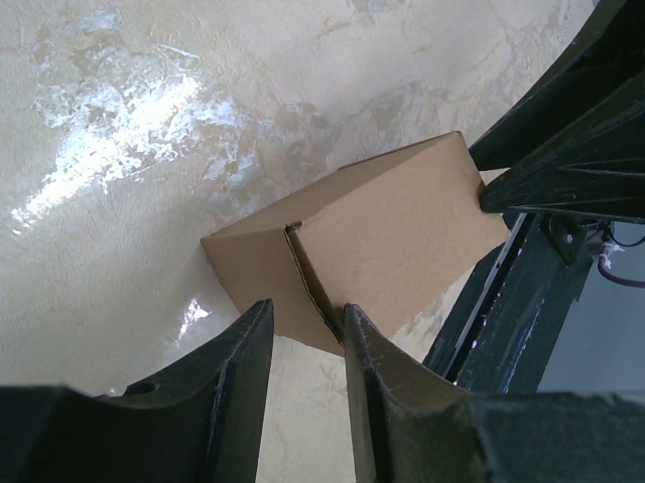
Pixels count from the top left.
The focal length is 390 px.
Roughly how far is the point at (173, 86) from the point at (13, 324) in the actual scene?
141 mm

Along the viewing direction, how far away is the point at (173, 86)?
215 mm

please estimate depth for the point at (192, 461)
59 mm

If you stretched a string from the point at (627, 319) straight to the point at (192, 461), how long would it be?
641 mm

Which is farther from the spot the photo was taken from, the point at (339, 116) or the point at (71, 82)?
the point at (339, 116)

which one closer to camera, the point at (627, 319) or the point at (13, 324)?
the point at (13, 324)

